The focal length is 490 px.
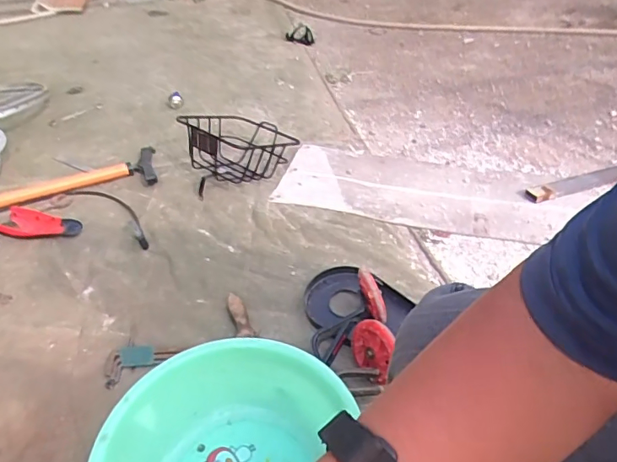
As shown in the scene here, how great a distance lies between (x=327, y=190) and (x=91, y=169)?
709mm

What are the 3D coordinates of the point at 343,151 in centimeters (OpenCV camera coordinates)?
(10.2, -23.5, 145.8)

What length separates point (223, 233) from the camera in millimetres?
1199

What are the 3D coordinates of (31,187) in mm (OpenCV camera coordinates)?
(-751, -118, 1333)

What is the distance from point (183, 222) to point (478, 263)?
2.316ft

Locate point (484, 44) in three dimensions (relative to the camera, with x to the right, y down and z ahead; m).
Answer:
(0.630, -0.672, 1.779)

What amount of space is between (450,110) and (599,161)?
0.47 meters

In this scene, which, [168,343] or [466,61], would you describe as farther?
[466,61]

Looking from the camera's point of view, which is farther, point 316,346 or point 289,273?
point 289,273

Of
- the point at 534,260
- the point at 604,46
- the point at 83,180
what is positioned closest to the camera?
the point at 534,260

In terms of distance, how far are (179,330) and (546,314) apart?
805mm

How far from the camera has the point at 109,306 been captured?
100.5 centimetres

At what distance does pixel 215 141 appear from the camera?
126.3 centimetres

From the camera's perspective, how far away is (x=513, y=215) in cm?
117.6

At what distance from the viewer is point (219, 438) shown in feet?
2.56

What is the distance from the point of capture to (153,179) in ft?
4.34

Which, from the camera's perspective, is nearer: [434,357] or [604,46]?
[434,357]

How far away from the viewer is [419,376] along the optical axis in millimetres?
275

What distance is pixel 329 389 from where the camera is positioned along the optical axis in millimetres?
749

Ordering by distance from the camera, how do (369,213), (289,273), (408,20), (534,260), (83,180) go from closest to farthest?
(534,260) < (289,273) < (369,213) < (83,180) < (408,20)

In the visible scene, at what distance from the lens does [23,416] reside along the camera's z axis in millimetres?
820

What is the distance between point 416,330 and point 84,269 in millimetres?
971

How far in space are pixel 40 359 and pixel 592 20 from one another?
2.06m
